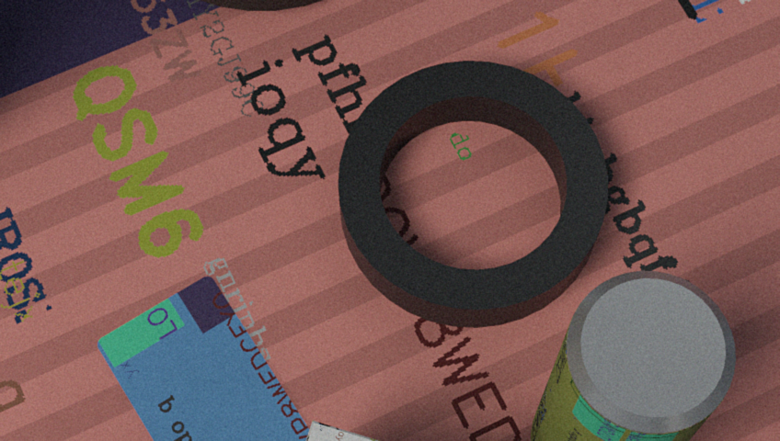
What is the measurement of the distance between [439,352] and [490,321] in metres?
0.024

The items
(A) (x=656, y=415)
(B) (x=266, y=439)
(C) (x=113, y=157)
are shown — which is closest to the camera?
(A) (x=656, y=415)

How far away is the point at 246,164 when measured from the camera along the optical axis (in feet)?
2.069

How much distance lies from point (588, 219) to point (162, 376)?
0.597ft

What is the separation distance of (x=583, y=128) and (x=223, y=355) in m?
0.174

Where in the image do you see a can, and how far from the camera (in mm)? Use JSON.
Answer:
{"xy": [638, 364], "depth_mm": 461}

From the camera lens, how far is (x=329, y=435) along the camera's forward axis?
1.663ft

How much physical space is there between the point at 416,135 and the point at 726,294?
14.5cm

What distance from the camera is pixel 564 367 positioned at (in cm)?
47.3

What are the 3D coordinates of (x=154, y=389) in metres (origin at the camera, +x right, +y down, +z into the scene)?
(-0.094, 0.067, 0.594)

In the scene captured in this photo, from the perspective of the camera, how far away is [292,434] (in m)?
0.588

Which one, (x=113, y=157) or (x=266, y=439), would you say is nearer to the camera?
(x=266, y=439)

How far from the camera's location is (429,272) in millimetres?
588

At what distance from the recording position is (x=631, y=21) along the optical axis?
0.656 m

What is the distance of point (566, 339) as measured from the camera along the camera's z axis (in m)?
0.470

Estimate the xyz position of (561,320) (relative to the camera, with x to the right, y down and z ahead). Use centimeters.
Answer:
(7.0, 4.1, 60.6)

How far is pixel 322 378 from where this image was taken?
59.7 centimetres
